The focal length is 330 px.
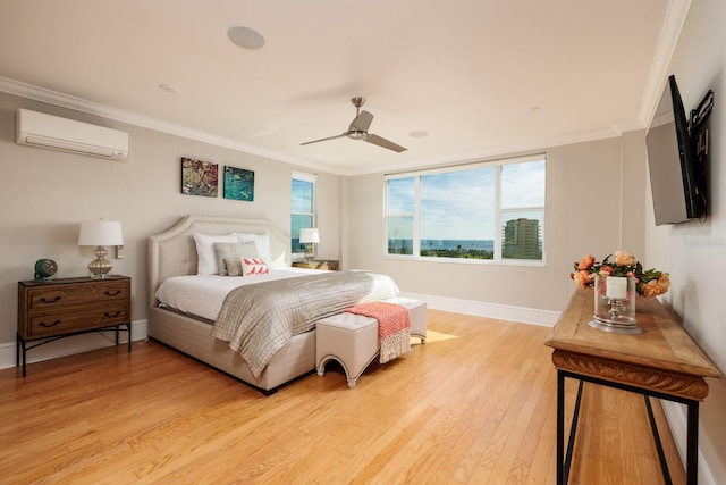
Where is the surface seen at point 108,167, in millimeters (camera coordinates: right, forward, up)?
(-2750, 3527, 809)

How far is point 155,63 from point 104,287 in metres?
2.12

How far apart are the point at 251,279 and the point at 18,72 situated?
2.59 m

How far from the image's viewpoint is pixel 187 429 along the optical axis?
6.67ft

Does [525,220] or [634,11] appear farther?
[525,220]

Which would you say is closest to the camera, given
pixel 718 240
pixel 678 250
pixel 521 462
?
pixel 718 240

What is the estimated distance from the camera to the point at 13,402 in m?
2.32

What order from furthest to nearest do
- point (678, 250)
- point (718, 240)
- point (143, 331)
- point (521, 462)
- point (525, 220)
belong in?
point (525, 220) → point (143, 331) → point (678, 250) → point (521, 462) → point (718, 240)

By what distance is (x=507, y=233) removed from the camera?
482 cm

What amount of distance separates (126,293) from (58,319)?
53 cm

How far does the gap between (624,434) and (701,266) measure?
1.15m

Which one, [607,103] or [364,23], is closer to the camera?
[364,23]

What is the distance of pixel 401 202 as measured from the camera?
5.99m

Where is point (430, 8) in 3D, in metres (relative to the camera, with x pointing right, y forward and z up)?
(0.40, 1.92, 1.38)

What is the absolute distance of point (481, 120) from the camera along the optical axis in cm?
373

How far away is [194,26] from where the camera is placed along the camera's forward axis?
83.2 inches

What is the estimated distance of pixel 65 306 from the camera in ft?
9.61

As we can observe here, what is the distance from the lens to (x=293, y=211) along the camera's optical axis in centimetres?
573

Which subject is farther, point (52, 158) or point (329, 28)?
point (52, 158)

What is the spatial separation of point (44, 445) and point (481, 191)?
5.22m

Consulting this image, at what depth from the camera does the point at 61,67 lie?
8.65ft

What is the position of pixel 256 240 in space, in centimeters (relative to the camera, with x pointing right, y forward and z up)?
(-147, 453, 3)

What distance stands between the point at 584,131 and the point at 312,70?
3.46 meters
